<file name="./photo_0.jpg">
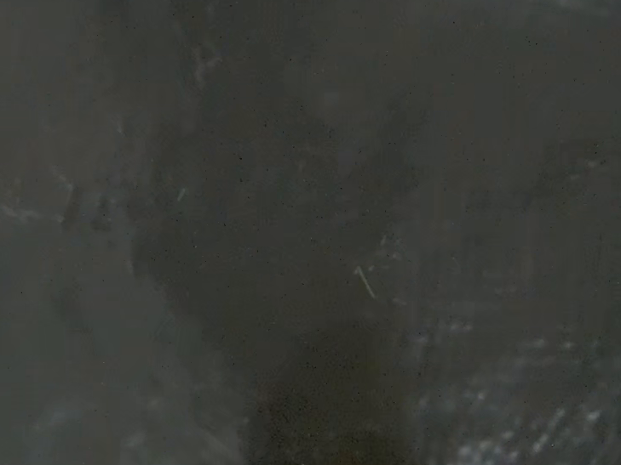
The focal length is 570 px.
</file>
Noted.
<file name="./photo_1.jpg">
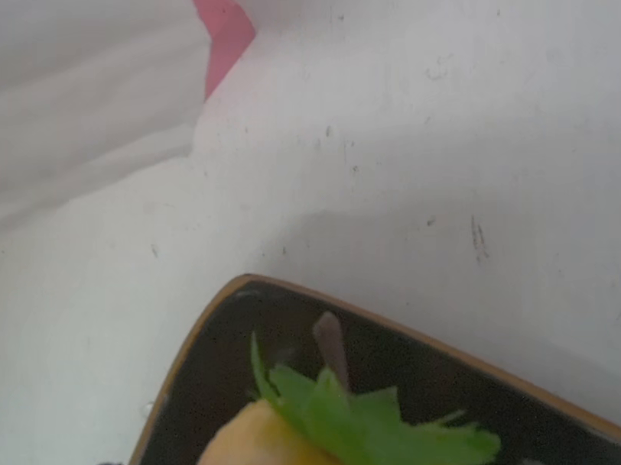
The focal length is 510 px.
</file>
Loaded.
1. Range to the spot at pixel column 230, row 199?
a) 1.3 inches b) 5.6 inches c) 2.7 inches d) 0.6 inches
b)
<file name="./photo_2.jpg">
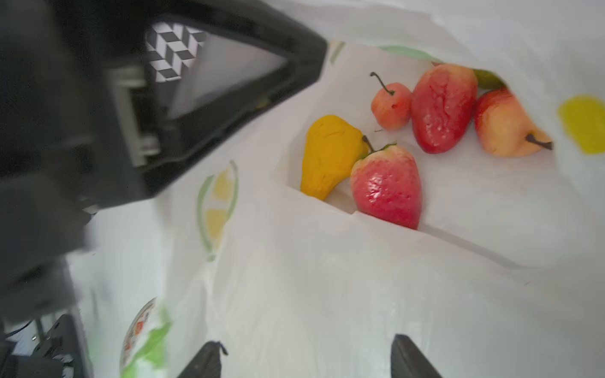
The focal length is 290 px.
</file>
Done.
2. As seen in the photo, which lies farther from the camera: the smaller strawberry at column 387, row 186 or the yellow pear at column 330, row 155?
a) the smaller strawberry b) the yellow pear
b)
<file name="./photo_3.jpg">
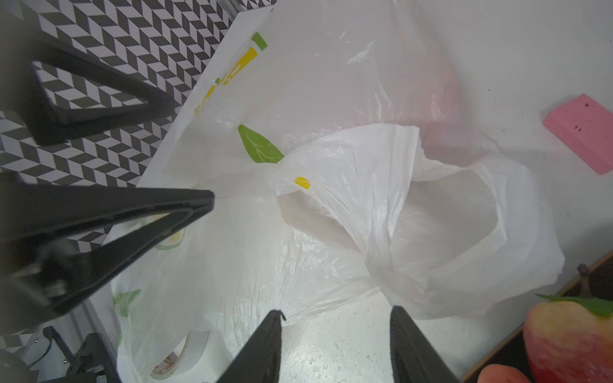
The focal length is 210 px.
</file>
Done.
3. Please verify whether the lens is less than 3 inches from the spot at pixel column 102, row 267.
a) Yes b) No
b)
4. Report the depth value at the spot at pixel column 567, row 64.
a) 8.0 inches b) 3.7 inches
a)
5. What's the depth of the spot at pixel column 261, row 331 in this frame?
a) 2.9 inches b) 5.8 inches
a)
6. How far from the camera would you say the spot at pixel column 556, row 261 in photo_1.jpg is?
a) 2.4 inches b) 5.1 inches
b)
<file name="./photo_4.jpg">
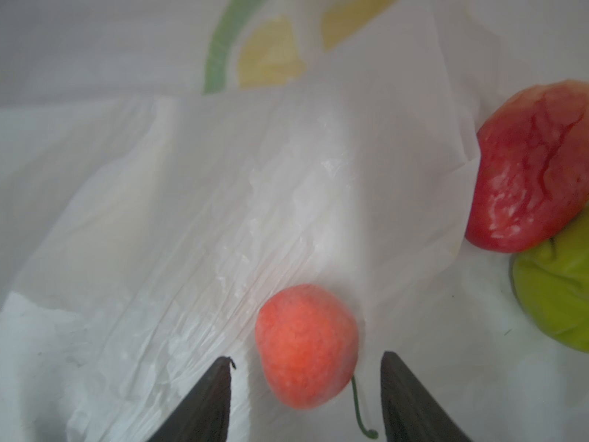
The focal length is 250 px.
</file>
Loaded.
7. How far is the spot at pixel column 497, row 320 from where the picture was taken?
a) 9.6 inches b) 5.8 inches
b)
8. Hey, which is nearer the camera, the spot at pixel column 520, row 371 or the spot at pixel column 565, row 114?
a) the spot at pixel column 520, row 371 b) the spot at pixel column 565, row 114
b)
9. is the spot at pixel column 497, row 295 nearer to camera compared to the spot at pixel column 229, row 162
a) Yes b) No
b)
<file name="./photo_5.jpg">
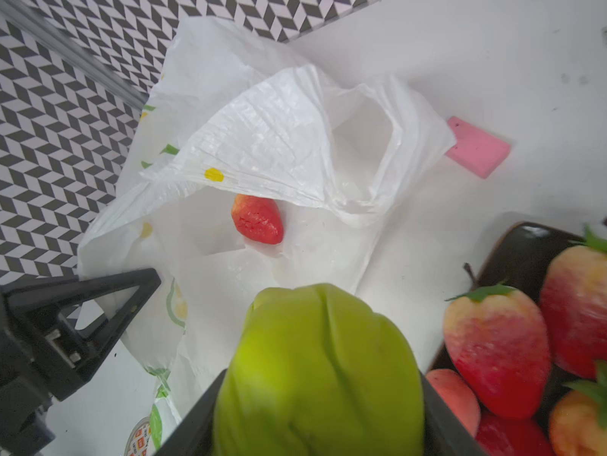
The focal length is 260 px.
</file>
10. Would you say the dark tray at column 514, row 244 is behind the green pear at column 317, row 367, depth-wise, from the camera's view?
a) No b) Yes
b)
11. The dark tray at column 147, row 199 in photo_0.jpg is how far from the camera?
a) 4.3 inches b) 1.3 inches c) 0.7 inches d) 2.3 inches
a)
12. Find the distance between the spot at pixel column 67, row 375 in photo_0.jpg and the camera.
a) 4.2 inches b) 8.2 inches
a)
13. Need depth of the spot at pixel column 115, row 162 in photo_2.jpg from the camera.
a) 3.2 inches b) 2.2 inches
a)
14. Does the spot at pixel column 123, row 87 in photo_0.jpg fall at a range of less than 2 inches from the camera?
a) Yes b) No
b)
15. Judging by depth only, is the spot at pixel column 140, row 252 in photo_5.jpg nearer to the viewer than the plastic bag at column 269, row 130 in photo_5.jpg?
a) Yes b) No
b)
